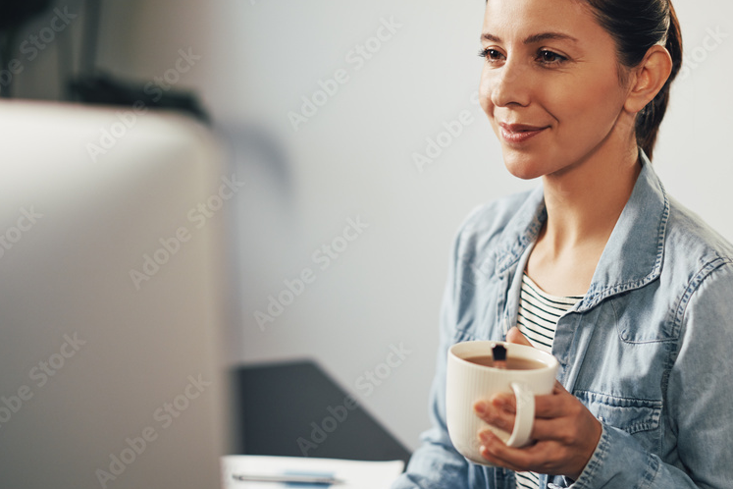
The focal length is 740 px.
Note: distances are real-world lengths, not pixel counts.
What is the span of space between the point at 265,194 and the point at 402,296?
559mm

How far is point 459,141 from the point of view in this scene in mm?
2279

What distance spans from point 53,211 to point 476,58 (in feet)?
6.72

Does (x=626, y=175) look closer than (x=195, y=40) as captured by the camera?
Yes

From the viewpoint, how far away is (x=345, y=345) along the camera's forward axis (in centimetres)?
249

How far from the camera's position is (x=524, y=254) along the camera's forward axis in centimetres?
110

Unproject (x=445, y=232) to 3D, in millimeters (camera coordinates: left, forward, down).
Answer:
(-251, 2347, -39)

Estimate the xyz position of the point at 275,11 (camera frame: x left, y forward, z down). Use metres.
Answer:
(0.28, 2.36, -0.73)

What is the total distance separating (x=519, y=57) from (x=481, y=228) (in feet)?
1.14

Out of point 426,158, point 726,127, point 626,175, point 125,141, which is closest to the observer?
point 125,141

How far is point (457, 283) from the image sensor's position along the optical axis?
3.91 feet

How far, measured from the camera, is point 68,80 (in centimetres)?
250

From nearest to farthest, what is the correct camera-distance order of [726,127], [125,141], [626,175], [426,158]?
[125,141], [626,175], [726,127], [426,158]

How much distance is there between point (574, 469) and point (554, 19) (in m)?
0.54

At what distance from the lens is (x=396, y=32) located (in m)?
2.30

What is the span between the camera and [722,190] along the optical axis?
1796 mm

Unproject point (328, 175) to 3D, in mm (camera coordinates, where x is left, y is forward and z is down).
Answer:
(123, 2422, -225)

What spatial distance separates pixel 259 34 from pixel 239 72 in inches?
5.2

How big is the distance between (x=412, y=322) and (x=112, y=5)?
1.42 meters

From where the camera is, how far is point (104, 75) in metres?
2.46

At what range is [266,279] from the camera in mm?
2489

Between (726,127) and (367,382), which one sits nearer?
(726,127)

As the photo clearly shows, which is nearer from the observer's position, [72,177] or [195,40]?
[72,177]
